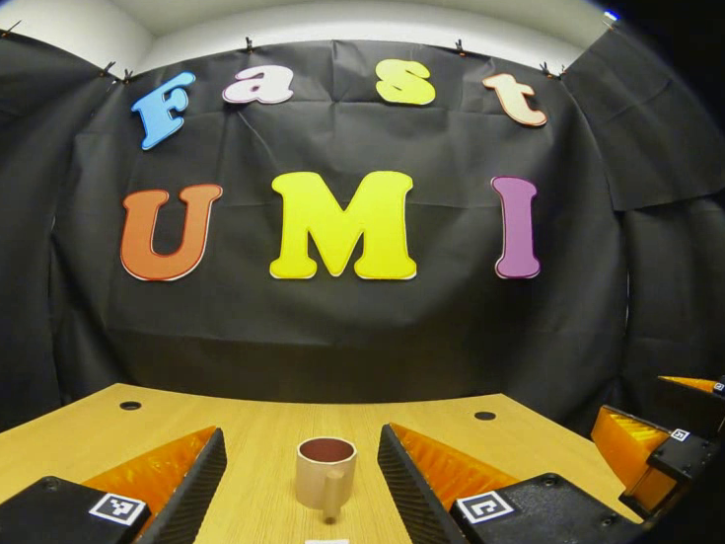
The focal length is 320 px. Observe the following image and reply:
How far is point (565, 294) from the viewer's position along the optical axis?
732 mm

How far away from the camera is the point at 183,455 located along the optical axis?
0.089 meters

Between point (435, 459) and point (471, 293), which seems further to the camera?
point (471, 293)

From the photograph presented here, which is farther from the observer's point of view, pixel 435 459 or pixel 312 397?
pixel 312 397

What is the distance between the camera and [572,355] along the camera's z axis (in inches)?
28.45

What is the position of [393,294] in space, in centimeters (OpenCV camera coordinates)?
(7.1, 5.7, 71.7)

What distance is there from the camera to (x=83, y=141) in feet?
2.003

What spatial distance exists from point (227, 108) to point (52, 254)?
0.691m

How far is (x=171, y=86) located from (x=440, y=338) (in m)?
1.217

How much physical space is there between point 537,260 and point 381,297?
448 mm

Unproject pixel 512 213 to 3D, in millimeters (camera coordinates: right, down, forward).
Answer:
(403, -182, 764)

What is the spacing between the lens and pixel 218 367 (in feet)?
2.117

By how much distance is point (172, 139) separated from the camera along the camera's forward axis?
720 mm

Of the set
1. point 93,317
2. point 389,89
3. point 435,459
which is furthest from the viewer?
point 389,89

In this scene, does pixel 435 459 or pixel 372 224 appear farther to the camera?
pixel 372 224

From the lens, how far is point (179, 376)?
24.73 inches

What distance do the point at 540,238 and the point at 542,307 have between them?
0.678 ft

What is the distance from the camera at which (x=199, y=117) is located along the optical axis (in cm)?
74.2

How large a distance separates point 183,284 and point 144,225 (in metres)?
0.224

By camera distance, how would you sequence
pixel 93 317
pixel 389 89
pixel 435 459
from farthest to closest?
pixel 389 89
pixel 93 317
pixel 435 459

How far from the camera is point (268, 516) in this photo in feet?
0.816

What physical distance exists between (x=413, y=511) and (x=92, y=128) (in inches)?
47.59

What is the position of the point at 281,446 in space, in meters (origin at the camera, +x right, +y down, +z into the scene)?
(-0.125, 0.331, 0.440)
